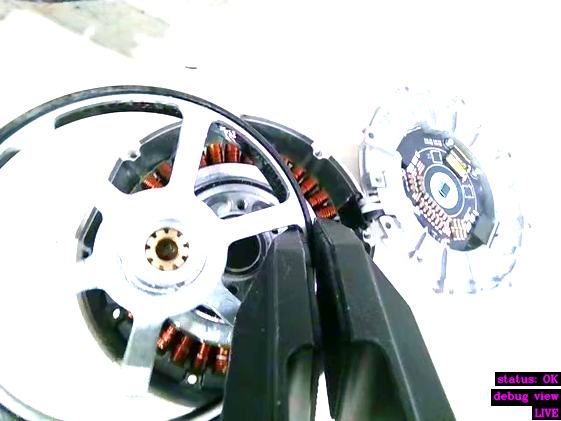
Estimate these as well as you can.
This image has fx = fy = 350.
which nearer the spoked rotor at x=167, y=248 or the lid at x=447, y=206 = spoked rotor
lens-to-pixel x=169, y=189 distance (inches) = 3.5
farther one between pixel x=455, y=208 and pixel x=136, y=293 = pixel x=455, y=208
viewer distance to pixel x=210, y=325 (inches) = 3.5
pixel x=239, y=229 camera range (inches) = 3.5
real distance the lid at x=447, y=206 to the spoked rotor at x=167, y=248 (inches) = 4.4
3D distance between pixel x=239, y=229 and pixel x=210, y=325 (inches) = 1.0
